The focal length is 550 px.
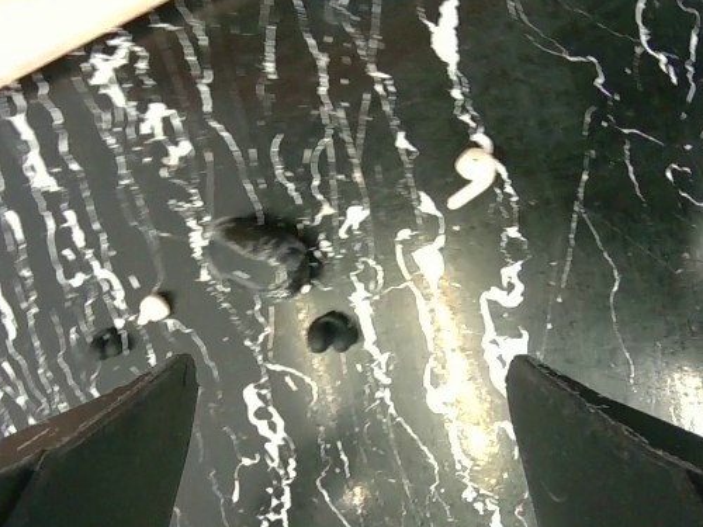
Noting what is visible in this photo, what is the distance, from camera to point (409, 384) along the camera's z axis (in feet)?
1.010

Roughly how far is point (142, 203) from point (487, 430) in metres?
0.265

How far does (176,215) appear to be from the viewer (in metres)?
0.363

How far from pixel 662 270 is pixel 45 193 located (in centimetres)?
41.4

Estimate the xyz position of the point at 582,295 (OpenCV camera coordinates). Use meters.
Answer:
(0.109, 0.015, 0.258)

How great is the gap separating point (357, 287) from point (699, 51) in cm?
19.0

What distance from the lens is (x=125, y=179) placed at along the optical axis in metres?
0.378

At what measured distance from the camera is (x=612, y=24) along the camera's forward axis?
0.234 m

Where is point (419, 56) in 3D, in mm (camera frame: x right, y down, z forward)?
(33, -100, 273)

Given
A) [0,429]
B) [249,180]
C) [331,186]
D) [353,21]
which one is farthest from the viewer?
[0,429]

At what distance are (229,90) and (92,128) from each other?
122 millimetres

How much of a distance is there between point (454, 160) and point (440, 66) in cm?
4.5

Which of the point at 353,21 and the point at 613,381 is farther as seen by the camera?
the point at 353,21

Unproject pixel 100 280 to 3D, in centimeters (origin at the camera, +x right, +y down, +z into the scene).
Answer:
(-18.7, 1.3, 40.9)

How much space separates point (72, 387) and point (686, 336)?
442 millimetres

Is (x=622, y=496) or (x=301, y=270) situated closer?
(x=622, y=496)

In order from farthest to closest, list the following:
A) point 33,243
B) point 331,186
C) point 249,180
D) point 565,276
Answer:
point 33,243, point 249,180, point 331,186, point 565,276

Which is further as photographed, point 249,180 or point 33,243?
point 33,243

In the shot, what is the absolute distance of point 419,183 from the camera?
28.4 cm

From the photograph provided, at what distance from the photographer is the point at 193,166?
0.350 m

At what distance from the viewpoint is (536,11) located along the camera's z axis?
9.70 inches

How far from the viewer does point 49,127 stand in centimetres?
40.3

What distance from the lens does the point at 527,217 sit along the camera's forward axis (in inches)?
10.35
